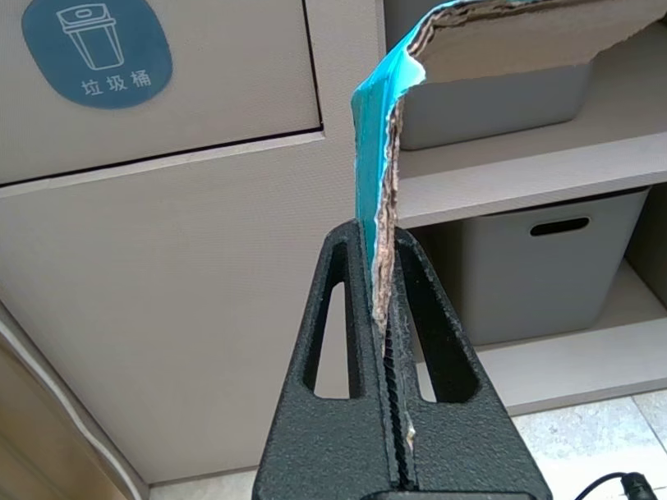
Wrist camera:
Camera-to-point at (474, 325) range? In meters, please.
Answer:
0.827
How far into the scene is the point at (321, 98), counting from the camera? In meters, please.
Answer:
0.434
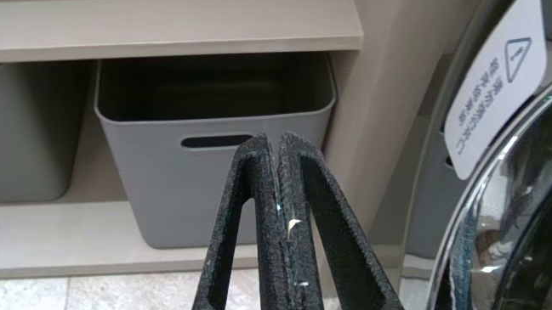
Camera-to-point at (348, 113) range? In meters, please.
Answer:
0.527
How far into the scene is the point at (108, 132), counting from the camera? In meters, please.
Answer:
0.544
